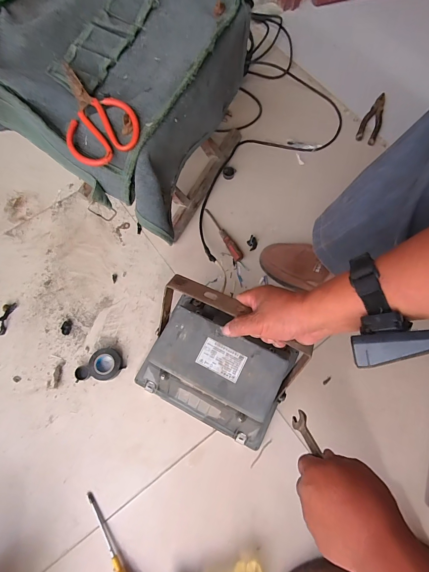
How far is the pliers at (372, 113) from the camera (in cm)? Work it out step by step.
Edge pixels: (385, 97), (367, 143)
Actual span across the line of sight ≈ 12.5 cm
Apparent span = √((385 - 367)² + (143 - 97)²) = 49 px
Focal length ≈ 310 px
Depth = focal length × actual span / apparent span = 310 × 12.5 / 49 = 79.1 cm
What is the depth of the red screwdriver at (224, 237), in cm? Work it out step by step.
Edge pixels: (207, 209), (239, 262)
Actual span across the line of sight ≈ 13.4 cm
Apparent span = √((239 - 207)² + (262 - 209)²) = 62 px
Depth = focal length × actual span / apparent span = 310 × 13.4 / 62 = 67.0 cm
